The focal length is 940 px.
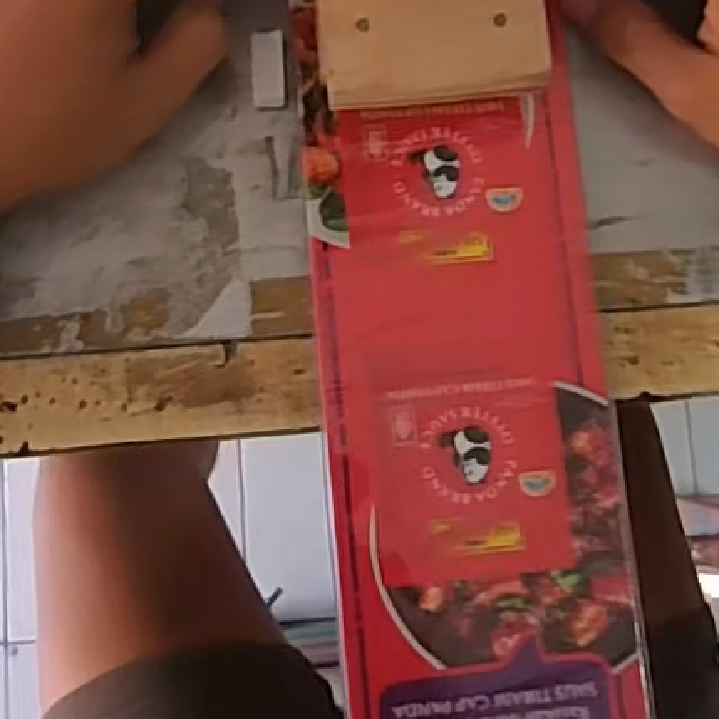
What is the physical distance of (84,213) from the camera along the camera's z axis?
347 millimetres

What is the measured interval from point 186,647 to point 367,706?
302 mm

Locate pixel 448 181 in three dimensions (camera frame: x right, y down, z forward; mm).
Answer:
(34, -68, 361)

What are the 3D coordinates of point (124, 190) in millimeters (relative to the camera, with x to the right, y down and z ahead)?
(-88, -64, 351)

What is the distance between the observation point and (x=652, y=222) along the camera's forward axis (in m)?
0.367

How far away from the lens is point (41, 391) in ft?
1.140

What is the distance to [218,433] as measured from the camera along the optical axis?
35.0cm

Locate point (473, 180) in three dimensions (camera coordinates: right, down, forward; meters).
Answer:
(0.044, -0.069, 0.362)

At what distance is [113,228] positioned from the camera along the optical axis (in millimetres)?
349

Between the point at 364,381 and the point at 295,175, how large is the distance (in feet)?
0.272

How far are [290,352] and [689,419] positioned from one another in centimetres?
104.0

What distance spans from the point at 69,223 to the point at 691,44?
241mm

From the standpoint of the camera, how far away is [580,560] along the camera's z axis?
34.9 cm

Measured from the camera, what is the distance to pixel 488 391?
35.3 centimetres

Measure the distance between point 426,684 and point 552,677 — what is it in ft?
0.149

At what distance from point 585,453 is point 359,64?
0.163m

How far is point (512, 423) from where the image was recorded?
0.351m

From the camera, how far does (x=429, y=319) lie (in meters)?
0.354
